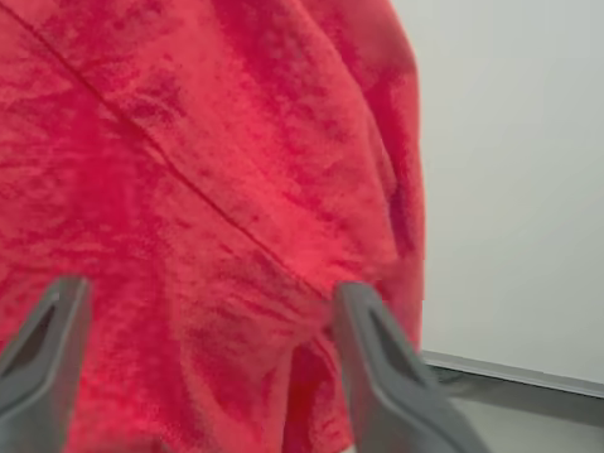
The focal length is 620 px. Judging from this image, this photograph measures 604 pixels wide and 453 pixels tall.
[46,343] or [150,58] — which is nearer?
[46,343]

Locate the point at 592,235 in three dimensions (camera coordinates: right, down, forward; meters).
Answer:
(0.299, 0.010, 0.688)

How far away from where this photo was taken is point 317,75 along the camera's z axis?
0.151m

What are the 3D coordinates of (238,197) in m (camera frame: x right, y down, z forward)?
(-0.015, -0.007, 0.147)

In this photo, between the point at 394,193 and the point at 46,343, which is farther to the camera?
the point at 394,193

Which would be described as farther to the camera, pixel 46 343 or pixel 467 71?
pixel 467 71

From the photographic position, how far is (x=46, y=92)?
0.132 metres

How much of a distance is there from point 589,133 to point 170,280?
0.594 m

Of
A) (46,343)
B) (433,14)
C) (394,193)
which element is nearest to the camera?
(46,343)

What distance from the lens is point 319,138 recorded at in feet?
0.501

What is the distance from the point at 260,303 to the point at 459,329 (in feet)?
2.160

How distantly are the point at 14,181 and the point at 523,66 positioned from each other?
588 mm

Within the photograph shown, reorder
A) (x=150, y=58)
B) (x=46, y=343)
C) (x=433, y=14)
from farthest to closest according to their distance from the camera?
1. (x=433, y=14)
2. (x=150, y=58)
3. (x=46, y=343)

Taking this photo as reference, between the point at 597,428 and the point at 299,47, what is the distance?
80.5 cm

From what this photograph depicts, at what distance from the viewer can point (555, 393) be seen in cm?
85.8

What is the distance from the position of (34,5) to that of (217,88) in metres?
0.044

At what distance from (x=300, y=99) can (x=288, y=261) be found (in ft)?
0.128

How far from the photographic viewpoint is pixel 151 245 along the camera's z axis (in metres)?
0.147

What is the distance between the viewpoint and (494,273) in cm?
72.9

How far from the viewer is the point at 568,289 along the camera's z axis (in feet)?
2.354

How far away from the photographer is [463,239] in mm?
719

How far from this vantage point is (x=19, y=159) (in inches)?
5.19

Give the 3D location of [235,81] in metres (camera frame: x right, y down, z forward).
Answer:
(-0.016, -0.035, 0.150)
